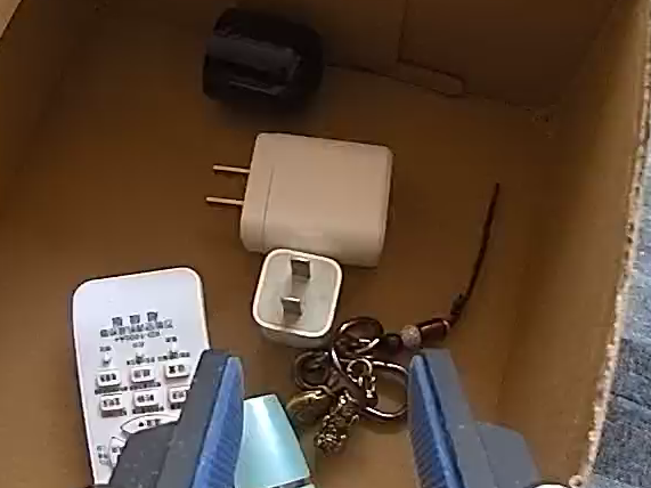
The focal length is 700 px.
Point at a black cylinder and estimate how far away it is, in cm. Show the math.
Location: (262, 62)
Edges: (204, 52), (323, 69)
Size in pixels = √((323 − 204)² + (69 − 52)²) = 120 px
Physical size ≈ 4.5 cm
Distance from the camera = focal length × physical size ÷ size in pixels = 700 × 4.5 ÷ 120 = 26.2 cm
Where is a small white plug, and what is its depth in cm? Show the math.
Location: (299, 301)
Edges: (287, 343), (305, 253)
Size in pixels = √((305 − 287)² + (343 − 253)²) = 92 px
Physical size ≈ 3.0 cm
Distance from the camera = focal length × physical size ÷ size in pixels = 700 × 3.0 ÷ 92 = 22.8 cm
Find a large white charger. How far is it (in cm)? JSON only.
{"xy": [319, 198], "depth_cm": 24.1}
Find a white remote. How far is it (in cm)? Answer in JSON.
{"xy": [137, 347], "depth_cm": 22.4}
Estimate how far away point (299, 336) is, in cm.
22.6
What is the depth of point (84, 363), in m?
0.223
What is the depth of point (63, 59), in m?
0.282
